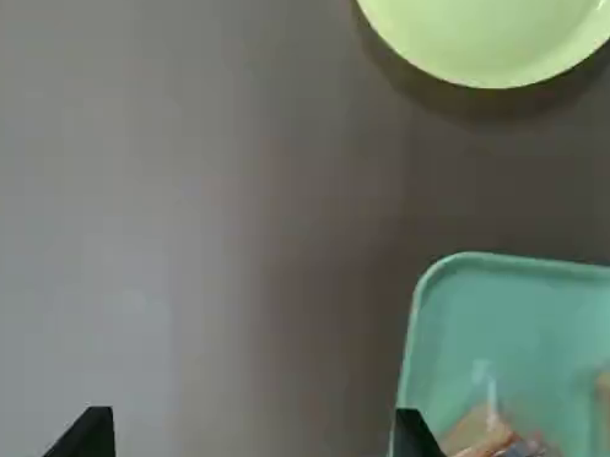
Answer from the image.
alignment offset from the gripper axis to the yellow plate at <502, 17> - right by 5.7 inches, up by 7.3 inches
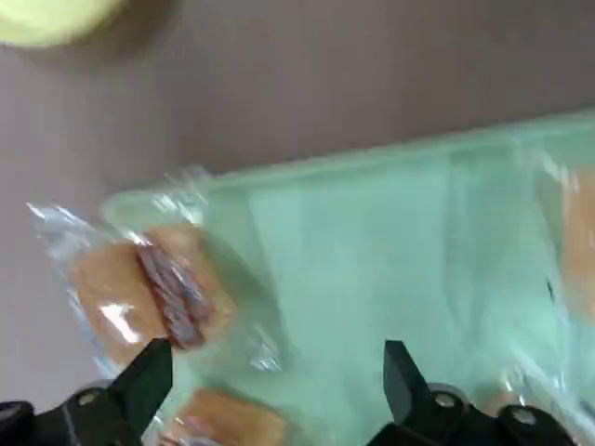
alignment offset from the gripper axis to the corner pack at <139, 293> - left by 3.3 inches, up by 0.3 inches
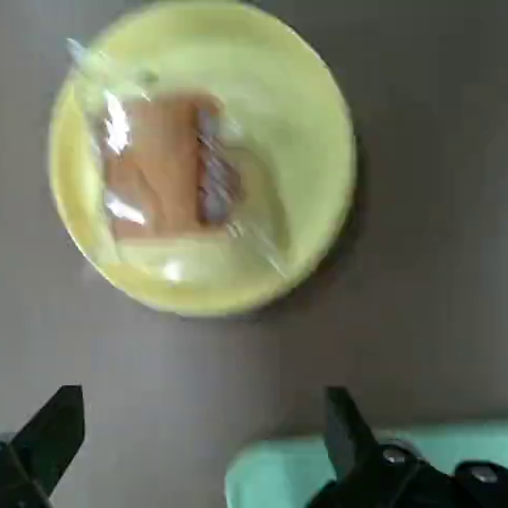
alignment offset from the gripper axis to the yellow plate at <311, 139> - right by 2.3 inches, up by 4.4 inches
